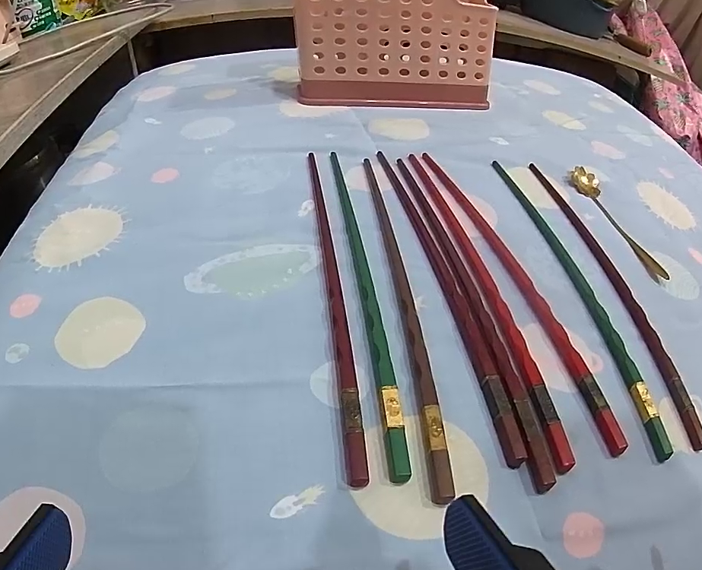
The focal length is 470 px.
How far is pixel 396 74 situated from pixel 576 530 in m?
0.38

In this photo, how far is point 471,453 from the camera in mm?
172

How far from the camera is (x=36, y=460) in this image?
0.494ft

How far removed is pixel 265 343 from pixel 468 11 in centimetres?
35.4

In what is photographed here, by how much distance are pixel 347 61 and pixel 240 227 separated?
0.22 meters

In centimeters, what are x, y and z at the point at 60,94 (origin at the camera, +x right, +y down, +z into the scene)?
(-24.0, -18.1, 33.0)

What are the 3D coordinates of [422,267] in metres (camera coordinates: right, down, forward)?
(0.038, -0.010, 0.250)

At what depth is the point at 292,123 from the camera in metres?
0.38

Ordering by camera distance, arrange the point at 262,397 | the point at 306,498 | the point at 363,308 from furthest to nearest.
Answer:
the point at 363,308
the point at 262,397
the point at 306,498

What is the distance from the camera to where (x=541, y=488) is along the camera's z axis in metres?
0.16

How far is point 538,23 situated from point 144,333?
3.230ft

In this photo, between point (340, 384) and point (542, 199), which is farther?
point (542, 199)

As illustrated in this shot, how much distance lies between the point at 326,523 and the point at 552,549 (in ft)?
0.29

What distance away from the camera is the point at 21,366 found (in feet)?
0.60

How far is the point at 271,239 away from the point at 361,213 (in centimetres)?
5.9

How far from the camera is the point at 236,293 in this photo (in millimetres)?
227

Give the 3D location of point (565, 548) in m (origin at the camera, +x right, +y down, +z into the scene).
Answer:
(0.087, 0.092, 0.143)

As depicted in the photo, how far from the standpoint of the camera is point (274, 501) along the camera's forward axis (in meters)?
0.15

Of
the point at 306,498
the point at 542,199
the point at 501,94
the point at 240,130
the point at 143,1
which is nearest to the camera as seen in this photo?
the point at 306,498

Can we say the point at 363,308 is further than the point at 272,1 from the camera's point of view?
No

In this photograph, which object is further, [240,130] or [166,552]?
[240,130]

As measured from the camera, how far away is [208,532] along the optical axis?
0.459ft

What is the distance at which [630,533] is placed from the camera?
0.15 meters
